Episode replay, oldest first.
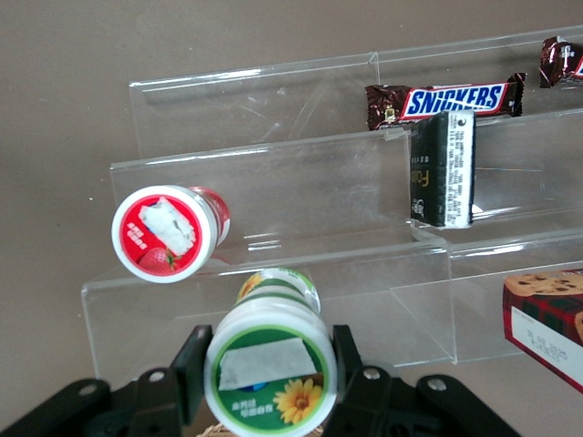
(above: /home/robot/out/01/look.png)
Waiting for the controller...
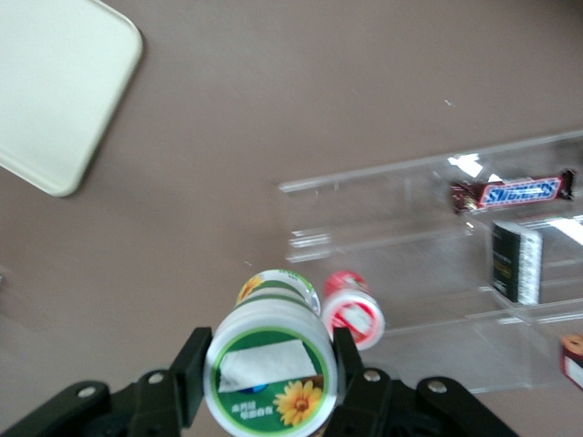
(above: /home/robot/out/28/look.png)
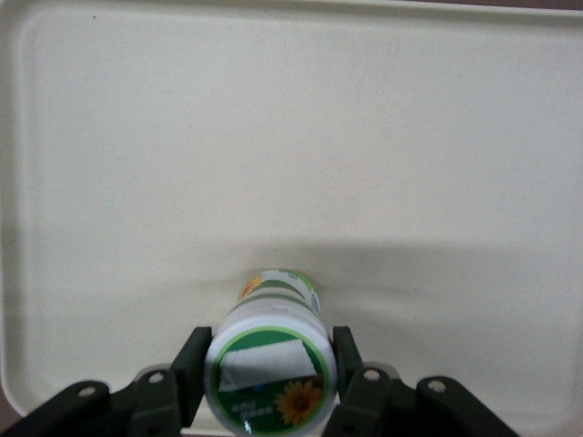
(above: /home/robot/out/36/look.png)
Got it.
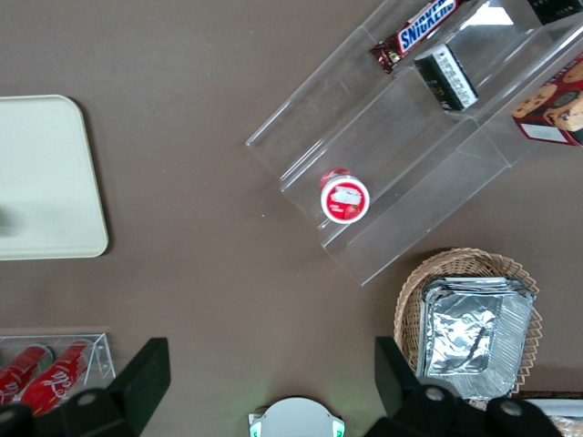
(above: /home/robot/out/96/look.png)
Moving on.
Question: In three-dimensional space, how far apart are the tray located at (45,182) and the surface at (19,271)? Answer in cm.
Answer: 18 centimetres.

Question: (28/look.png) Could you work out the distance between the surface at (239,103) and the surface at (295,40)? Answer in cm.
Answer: 11 centimetres.

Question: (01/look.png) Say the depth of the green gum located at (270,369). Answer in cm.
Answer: 13 centimetres.

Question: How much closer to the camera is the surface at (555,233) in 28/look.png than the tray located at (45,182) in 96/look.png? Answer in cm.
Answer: 11 centimetres.

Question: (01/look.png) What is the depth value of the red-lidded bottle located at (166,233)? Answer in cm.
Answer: 19 centimetres.

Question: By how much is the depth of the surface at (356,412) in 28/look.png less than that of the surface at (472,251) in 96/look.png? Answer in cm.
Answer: 48 centimetres.

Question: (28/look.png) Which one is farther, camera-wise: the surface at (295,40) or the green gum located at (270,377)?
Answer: The surface at (295,40).

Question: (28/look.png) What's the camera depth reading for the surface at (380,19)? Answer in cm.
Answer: 44 centimetres.

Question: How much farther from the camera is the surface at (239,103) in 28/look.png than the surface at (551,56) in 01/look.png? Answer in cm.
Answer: 15 centimetres.

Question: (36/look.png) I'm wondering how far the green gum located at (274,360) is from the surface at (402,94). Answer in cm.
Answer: 17 centimetres.

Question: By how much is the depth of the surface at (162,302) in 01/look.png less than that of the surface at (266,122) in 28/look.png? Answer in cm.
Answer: 25 centimetres.

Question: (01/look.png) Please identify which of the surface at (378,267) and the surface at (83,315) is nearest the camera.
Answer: The surface at (378,267).

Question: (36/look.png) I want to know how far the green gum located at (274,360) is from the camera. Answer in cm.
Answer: 14 centimetres.

